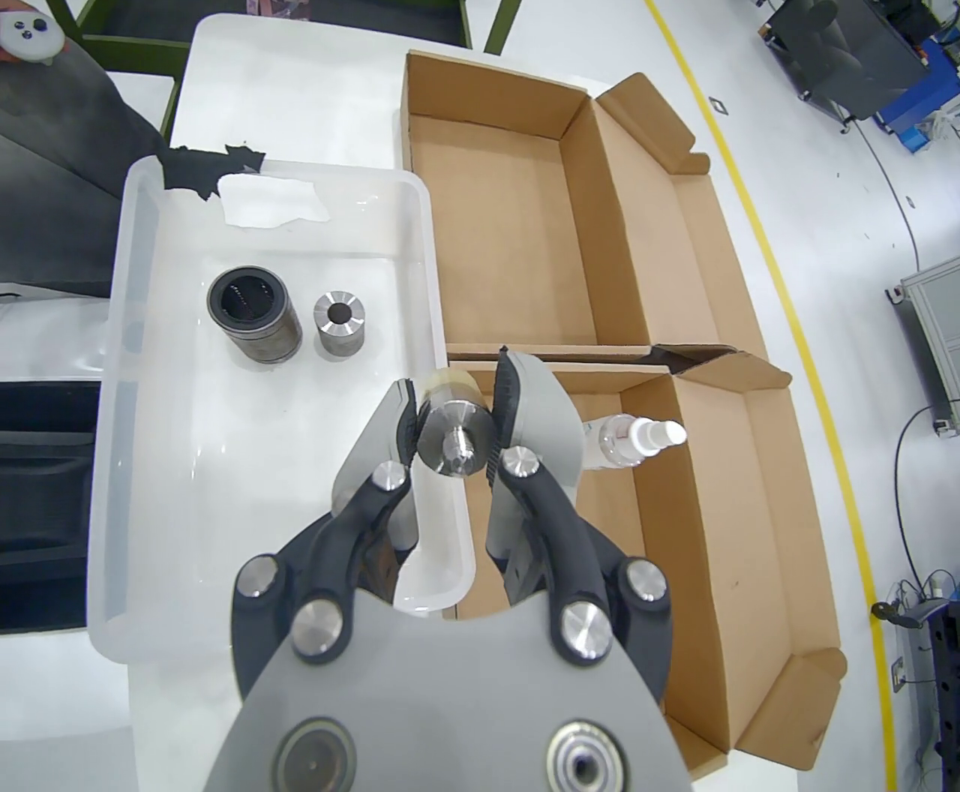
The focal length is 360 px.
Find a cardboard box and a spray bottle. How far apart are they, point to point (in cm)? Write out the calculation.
Cardboard box: at (712, 525), depth ≈ 30.5 cm
Spray bottle: at (630, 441), depth ≈ 24.1 cm
Gap in the image plane ≈ 13.6 cm
Depth gap = 30.5 − 24.1 = 6.4 cm
Distance = √(gap in the image plane² + depth gap²) = √(13.6² + 6.4²) = 15.0 cm
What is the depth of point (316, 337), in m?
0.319
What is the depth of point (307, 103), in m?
0.378
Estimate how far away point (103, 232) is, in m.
0.473
